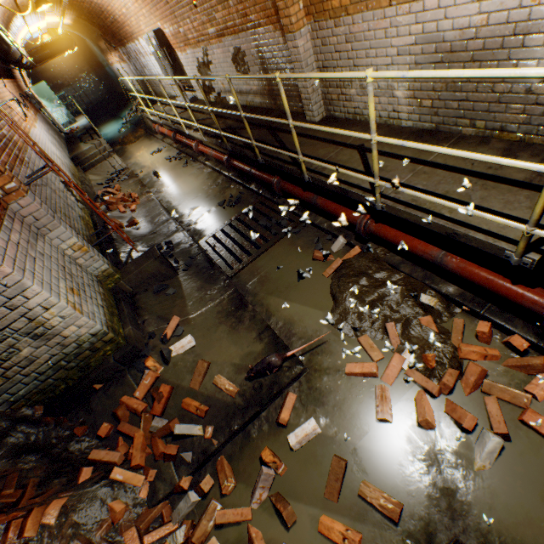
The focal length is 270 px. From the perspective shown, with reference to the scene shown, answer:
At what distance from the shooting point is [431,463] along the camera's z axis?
2.24 m

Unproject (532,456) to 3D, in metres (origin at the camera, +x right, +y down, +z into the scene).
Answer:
(1.99, 1.40, 2.08)

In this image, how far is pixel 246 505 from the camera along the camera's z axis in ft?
8.14

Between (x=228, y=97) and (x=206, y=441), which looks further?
(x=228, y=97)

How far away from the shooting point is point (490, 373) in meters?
2.49

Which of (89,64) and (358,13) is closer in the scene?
(358,13)

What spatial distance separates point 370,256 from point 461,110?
1.89m

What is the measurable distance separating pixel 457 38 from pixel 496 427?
3564mm

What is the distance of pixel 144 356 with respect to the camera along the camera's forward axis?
3357 mm

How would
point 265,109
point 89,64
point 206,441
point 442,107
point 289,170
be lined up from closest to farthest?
point 206,441 < point 442,107 < point 289,170 < point 265,109 < point 89,64

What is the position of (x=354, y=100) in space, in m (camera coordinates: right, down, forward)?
(1.24, -2.60, 4.12)

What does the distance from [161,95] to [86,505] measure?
14.3 metres

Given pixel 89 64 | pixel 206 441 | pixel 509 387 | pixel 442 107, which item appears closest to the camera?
pixel 509 387

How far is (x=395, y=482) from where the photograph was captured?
2242mm

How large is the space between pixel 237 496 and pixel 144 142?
42.7 feet

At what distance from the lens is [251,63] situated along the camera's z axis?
5.47 m

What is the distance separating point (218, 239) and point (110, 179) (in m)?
6.32

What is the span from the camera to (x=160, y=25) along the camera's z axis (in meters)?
7.59

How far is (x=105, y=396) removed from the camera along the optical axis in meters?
3.22

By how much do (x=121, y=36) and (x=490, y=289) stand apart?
589 inches

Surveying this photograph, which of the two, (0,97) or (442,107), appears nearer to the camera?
(442,107)

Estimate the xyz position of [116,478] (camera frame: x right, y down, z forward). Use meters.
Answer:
(-1.49, 1.97, 2.60)

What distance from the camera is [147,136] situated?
12203 millimetres
